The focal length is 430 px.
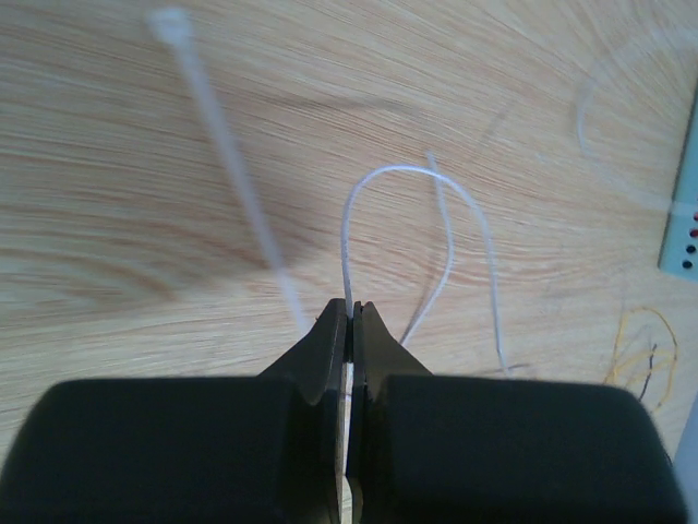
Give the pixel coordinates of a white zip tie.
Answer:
(233, 164)

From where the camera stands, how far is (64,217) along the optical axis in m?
0.114

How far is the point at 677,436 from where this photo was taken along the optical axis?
0.642 meters

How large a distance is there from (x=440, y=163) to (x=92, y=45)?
136 millimetres

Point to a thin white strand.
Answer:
(401, 167)

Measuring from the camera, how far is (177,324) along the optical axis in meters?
0.140

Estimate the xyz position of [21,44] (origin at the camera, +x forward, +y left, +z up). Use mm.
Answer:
(99, 77, 51)

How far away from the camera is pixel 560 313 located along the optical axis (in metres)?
0.304

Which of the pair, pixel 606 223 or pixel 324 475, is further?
pixel 606 223

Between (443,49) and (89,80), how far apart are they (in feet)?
0.429

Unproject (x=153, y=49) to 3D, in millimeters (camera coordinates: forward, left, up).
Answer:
(115, 53, 58)

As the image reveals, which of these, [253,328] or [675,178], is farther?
[675,178]

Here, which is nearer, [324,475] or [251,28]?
[324,475]

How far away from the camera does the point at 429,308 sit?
21.5 centimetres

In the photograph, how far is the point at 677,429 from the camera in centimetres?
63.1

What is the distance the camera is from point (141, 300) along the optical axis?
0.131m

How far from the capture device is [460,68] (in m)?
0.183

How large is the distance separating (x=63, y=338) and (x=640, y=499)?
138 millimetres
